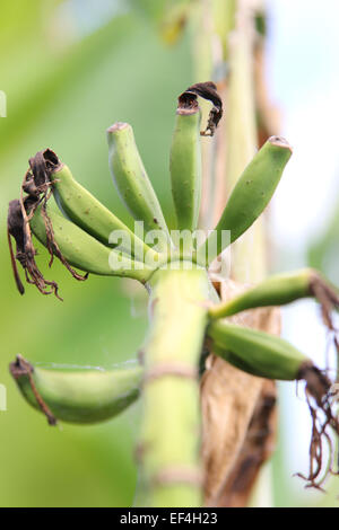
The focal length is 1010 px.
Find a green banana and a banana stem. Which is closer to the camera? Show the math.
Green banana: pixel (77, 390), depth: about 75.8 cm
Banana stem: pixel (172, 390), depth: about 66.9 cm
Comparison: 66.9 < 75.8
Closer to the camera: banana stem
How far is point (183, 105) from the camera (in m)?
0.822
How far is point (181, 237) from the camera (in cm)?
83.1
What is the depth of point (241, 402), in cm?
92.0
